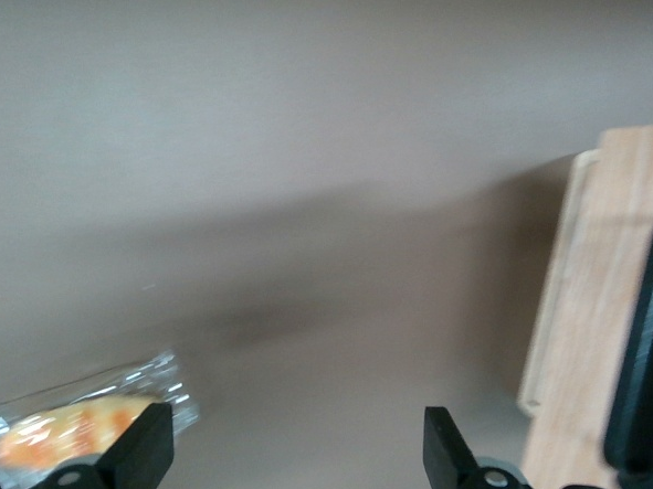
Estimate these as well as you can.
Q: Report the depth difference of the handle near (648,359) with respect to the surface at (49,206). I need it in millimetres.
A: -70 millimetres
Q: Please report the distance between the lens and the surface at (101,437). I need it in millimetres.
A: 383 millimetres
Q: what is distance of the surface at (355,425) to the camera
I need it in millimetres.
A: 489 millimetres
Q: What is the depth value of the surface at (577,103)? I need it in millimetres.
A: 525 millimetres
